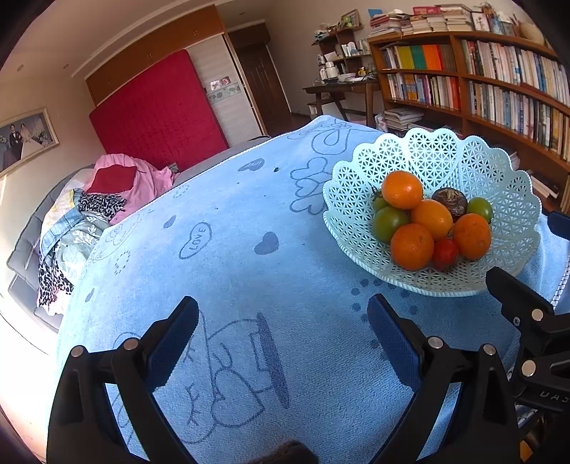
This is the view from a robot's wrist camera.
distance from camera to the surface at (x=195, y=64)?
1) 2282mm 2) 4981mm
1
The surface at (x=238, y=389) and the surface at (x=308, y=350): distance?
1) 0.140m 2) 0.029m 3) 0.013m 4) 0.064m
4
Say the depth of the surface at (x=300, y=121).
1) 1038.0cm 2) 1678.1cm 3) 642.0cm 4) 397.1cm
4
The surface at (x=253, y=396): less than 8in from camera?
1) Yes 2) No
1
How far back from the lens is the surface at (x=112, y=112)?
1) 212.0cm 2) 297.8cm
1
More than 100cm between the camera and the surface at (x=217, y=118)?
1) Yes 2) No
1
